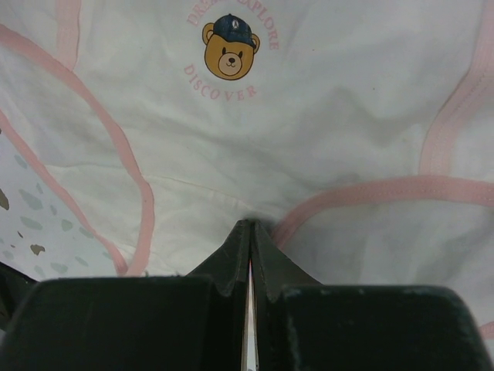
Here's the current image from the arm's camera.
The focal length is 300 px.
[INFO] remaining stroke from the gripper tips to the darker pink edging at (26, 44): 6cm.
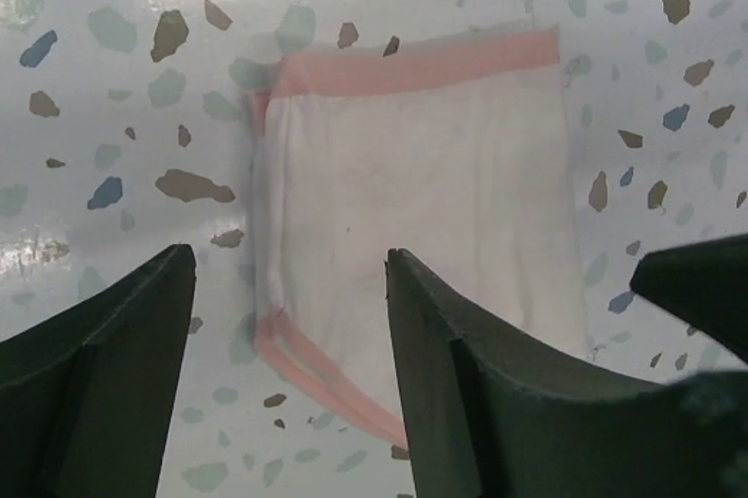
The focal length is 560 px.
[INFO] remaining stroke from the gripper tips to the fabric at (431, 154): 9cm.
